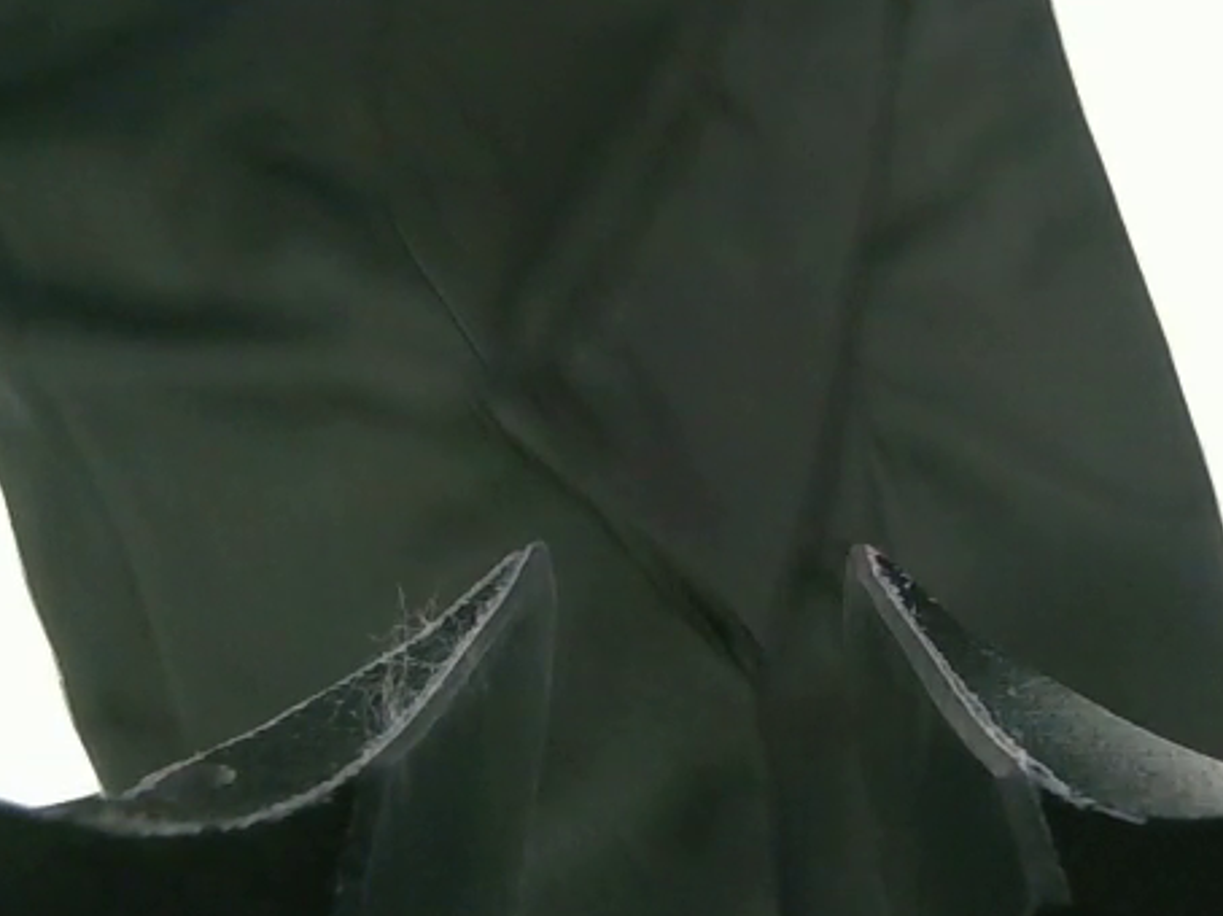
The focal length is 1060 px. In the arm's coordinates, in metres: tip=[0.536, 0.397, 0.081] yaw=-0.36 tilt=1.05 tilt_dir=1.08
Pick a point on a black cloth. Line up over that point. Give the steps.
Black cloth: pixel (629, 206)
Going straight down, the gripper lands at: (639, 595)
Error right in the picture ≈ -0.002 m
Error up in the picture ≈ 0.079 m
Picture right, in the arm's axes = (cos(yaw), sin(yaw)) = (cos(-0.36), sin(-0.36)) = (0.936, -0.352)
Picture up, in the arm's axes = (-sin(yaw), cos(yaw)) = (0.352, 0.936)
Move = error right × picture right + error up × picture up = -0.002 × (0.936, -0.352) + 0.079 × (0.352, 0.936) = (0.026, 0.075) m
Goal = tip + move = (0.536, 0.397) + (0.026, 0.075) = (0.562, 0.472) m
Length of the move = √(0.026² + 0.075²) = 0.079 m
Lined up to begin with (within 0.02 m)? 0.079 ≥ 0.02, so no
